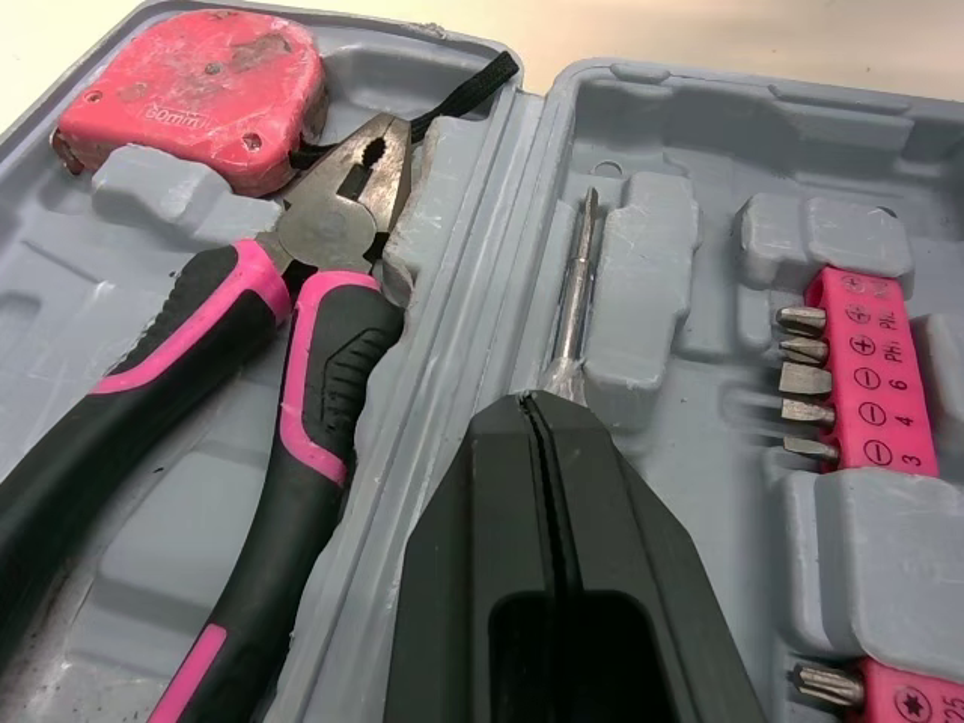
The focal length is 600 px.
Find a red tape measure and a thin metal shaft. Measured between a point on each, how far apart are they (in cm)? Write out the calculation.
Red tape measure: pixel (196, 89), depth ≈ 15.6 cm
Thin metal shaft: pixel (573, 302), depth ≈ 12.3 cm
Difference across the image ≈ 11.1 cm
Depth difference = 15.6 - 12.3 = 3.3 cm
Total distance = √(difference across the image² + depth difference²) = √(11.1² + 3.3²) = 11.6 cm
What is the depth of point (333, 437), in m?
0.106
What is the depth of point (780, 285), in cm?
12.8
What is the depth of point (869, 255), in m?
0.126
